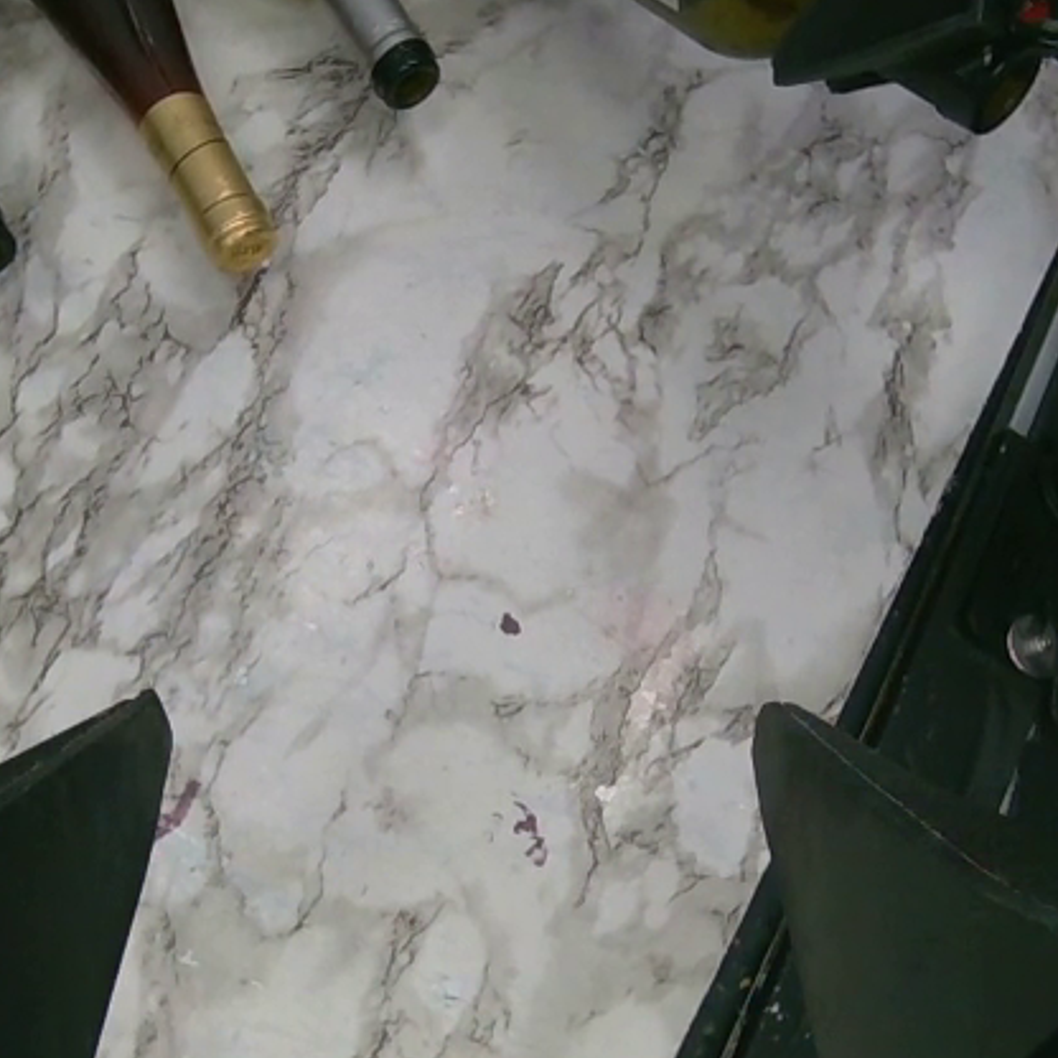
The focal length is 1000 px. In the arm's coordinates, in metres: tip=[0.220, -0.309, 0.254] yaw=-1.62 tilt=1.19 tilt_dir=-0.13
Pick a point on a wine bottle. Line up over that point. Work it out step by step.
Wine bottle: pixel (403, 64)
Spot straight below the gripper: (362, 839)
Error right in the image: about 0.000 m
Error up in the image: about 0.297 m
Image right, in the arm's axes = (cos(yaw), sin(yaw)) = (cos(-1.62), sin(-1.62)) = (-0.049, -0.999)
Image up, in the arm's axes = (-sin(yaw), cos(yaw)) = (0.999, -0.049)
Move = error right * image right + error up * image up = 0.000 * (-0.049, -0.999) + 0.297 * (0.999, -0.049) = (0.297, -0.015) m
Goal = tip + move = (0.220, -0.309) + (0.297, -0.015) = (0.517, -0.324) m
Length of the move = sqrt(0.297^2 + (-0.015)^2) = 0.297 m
Already lined up (within 0.02 m)? 0.297 >= 0.02, so no
